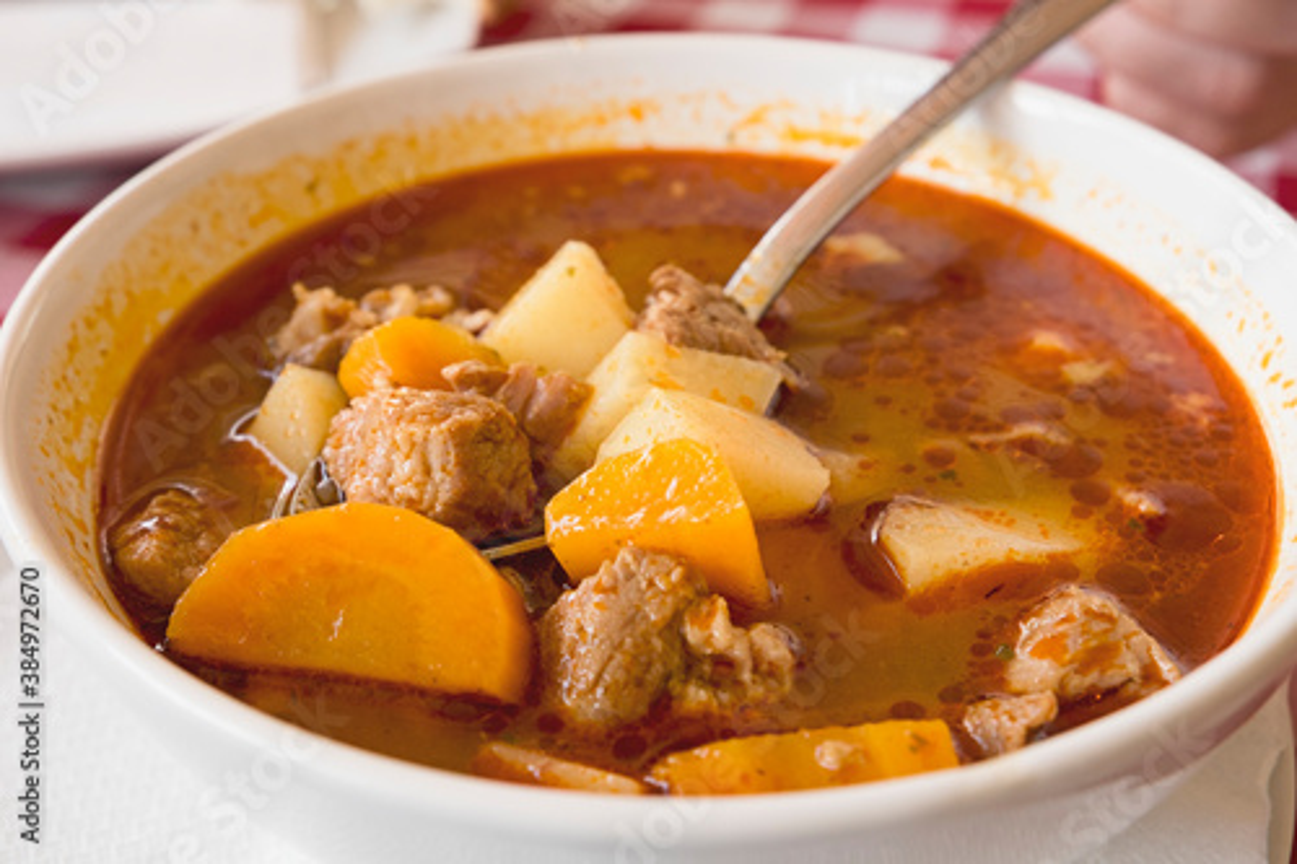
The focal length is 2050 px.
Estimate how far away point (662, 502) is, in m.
0.262
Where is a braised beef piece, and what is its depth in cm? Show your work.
Location: (654, 644)
Opposite edges: (540, 636), (795, 657)
Span in the image = sqrt((795 - 540)^2 + (657 - 636)^2) = 256 px
Real span: about 3.2 cm
Distance from the camera = focal length * real span / span in the image = 2050 * 3.2 / 256 = 25.6 cm
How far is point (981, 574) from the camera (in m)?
0.274
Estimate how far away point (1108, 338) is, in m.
0.322
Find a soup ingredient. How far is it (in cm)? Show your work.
Location: (359, 605)
Opposite edges: (190, 587), (530, 626)
Span in the image = sqrt((530 - 190)^2 + (626 - 587)^2) = 342 px
Real span: about 4.2 cm
Distance from the camera = focal length * real span / span in the image = 2050 * 4.2 / 342 = 25.2 cm
